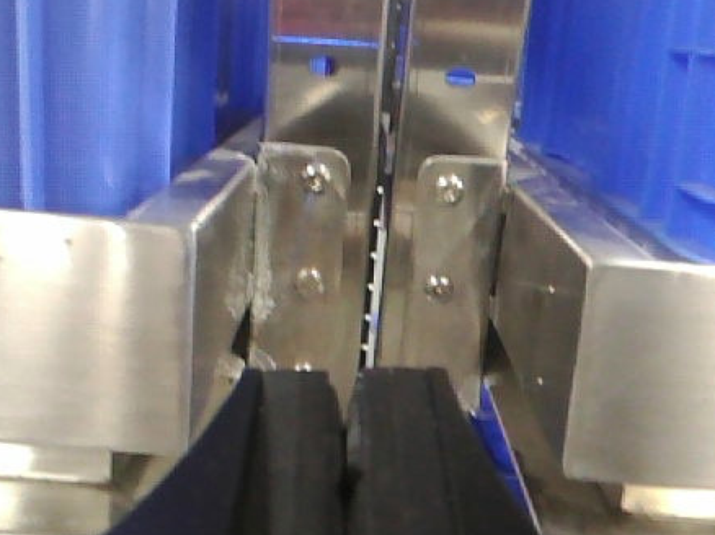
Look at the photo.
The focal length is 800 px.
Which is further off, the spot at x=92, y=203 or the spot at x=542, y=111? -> spot at x=542, y=111
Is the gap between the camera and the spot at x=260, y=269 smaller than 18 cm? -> no
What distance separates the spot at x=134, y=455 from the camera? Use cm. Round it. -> 27
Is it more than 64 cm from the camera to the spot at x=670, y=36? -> no
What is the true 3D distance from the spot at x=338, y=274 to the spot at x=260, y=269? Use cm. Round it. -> 4
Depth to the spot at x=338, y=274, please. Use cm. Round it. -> 36
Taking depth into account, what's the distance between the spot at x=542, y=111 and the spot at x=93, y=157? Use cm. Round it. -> 41
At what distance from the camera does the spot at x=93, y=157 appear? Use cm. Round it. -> 25
